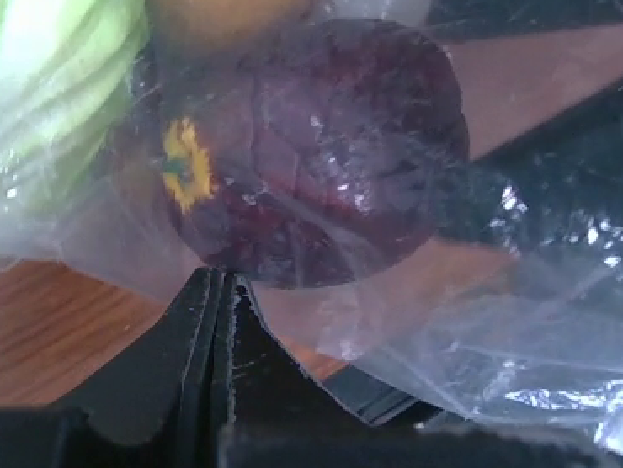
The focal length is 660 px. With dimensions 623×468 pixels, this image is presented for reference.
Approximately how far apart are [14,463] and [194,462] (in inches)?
0.52

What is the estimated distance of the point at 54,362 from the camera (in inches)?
7.57

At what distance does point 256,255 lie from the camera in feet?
0.482

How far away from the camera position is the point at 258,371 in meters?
0.090

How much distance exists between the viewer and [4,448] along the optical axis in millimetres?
32

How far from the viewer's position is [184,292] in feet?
0.413

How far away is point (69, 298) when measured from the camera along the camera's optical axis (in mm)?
189

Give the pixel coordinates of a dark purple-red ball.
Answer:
(307, 148)

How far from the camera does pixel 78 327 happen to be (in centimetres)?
19.2

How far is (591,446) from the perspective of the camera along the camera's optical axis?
36mm

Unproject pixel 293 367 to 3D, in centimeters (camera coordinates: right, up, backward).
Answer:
(-0.3, -1.8, -9.2)

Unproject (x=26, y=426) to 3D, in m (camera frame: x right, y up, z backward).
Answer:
(-0.014, -0.010, -0.033)
